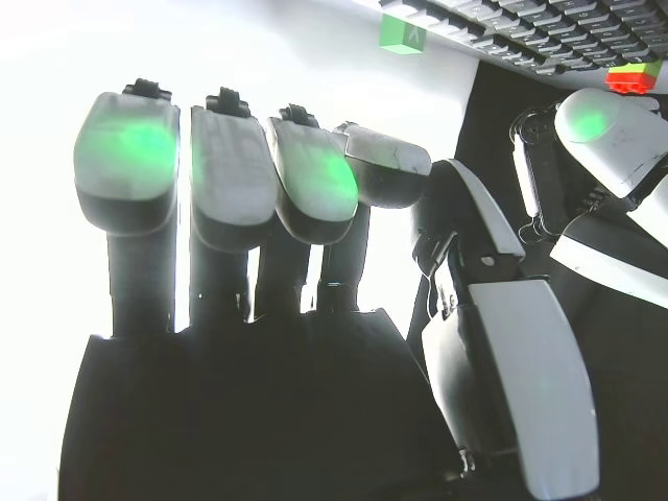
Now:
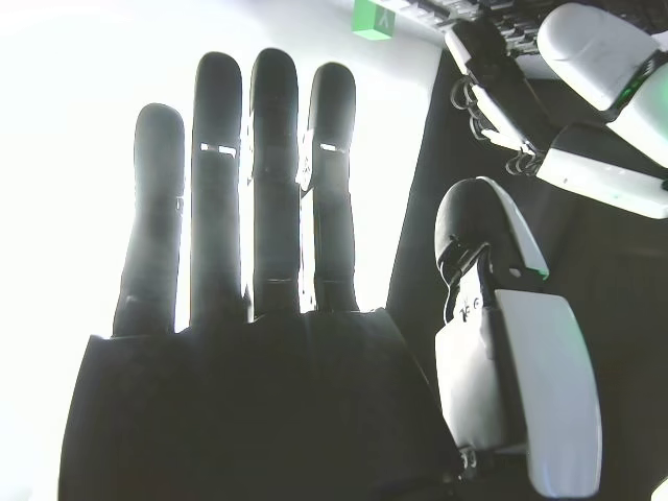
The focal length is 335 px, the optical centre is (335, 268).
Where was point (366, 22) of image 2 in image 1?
[395, 37]
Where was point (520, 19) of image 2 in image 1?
[568, 34]
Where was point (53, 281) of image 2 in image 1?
[70, 301]
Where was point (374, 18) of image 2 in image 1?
[403, 33]
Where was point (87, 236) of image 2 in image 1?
[103, 257]
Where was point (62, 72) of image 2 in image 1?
[79, 96]
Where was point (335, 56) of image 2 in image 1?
[362, 72]
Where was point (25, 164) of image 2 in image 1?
[43, 187]
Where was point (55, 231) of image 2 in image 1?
[73, 252]
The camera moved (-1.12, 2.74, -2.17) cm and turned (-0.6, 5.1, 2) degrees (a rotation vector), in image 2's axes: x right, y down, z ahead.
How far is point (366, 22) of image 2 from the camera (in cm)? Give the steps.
In image 1: (395, 37)
Lens distortion: too large to triangulate
Depth by eye ≈ 33.3 cm
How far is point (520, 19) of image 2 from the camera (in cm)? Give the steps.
In image 1: (568, 34)
Lens distortion: too large to triangulate
Depth by eye ≈ 24.6 cm
